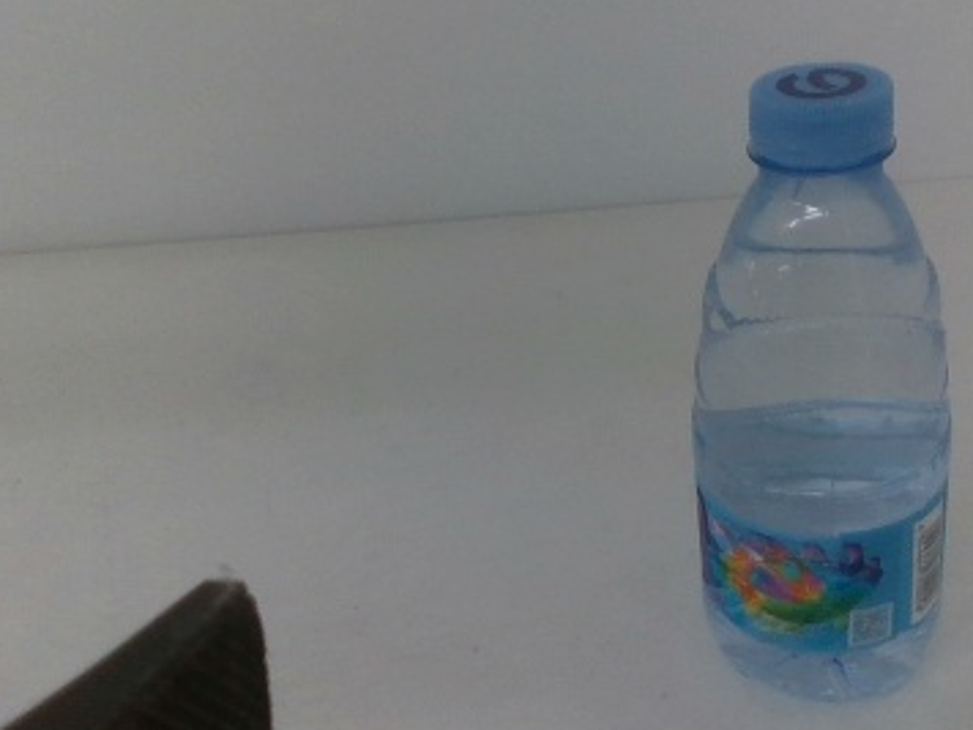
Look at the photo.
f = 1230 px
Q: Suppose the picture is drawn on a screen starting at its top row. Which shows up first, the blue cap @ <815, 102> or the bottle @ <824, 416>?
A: The blue cap
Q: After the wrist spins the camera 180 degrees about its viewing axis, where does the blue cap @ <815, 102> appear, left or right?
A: Left
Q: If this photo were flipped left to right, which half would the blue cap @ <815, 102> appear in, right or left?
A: Left
